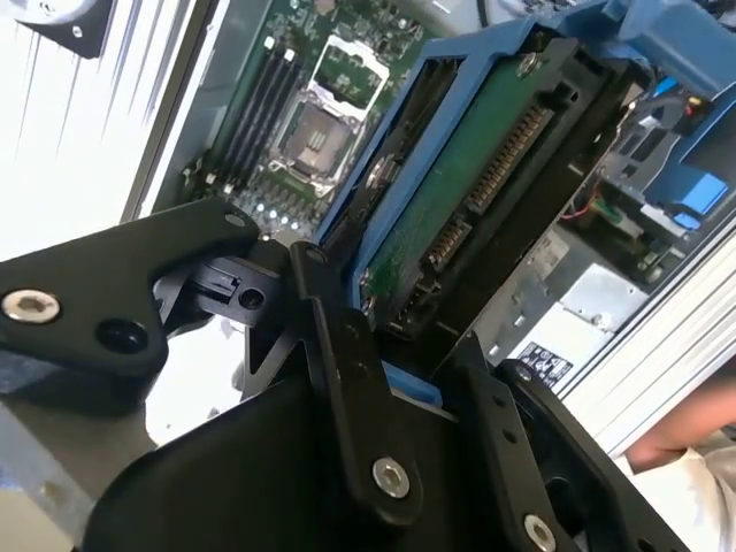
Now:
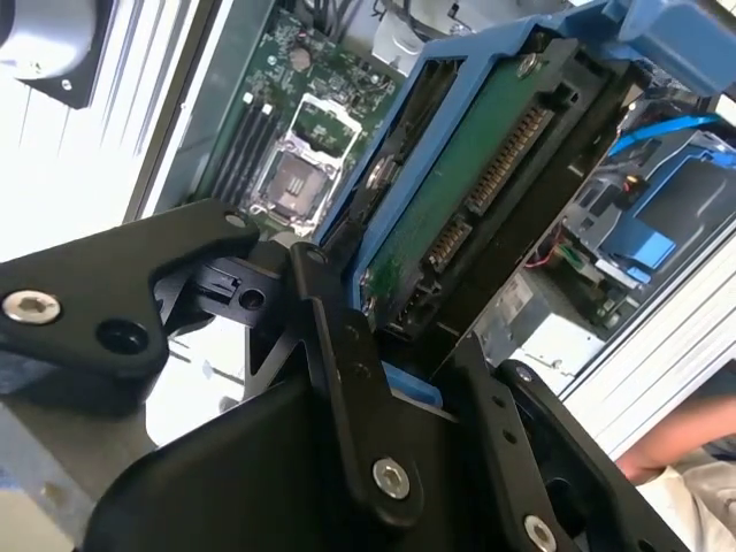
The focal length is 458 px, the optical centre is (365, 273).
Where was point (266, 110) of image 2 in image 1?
[288, 57]
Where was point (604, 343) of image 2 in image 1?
[646, 297]
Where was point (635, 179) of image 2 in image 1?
[698, 101]
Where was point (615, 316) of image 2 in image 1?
[658, 270]
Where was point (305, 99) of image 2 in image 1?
[330, 42]
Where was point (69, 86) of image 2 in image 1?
[80, 34]
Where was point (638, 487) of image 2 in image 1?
[656, 471]
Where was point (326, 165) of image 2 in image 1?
[349, 117]
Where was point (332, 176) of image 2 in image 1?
[356, 130]
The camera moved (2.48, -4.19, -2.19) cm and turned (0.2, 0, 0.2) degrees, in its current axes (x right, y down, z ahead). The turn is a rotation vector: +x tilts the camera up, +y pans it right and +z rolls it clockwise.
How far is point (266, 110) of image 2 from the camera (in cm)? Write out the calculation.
Match in image 1: (288, 57)
Lens distortion: small
Corrected for the turn = (288, 57) rotated by (-0.2, 0, -0.2) degrees = (287, 59)
Shift in y = 59 - 110 = -51 px
Pixels from centre = 59 - 273 = -214 px
Depth = (focal length · move down - pixels from centre · move ahead) / shift = (458 · (-4.19) - (-214) · (-2.19)) / (-51) = (-1919.02 - 468.66) / (-51) = -2387.68 / (-51) = 46.8 cm
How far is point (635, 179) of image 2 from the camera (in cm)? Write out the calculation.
Match in image 1: (698, 101)
Lens distortion: small
Corrected for the turn = (698, 101) rotated by (-0.2, 0, -0.2) degrees = (697, 102)
Shift in y = 102 - 179 = -77 px
Pixels from centre = 102 - 273 = -171 px
Depth = (focal length · move down - pixels from centre · move ahead) / shift = (458 · (-4.19) - (-171) · (-2.19)) / (-77) = (-1919.02 - 374.49) / (-77) = -2293.51 / (-77) = 29.8 cm
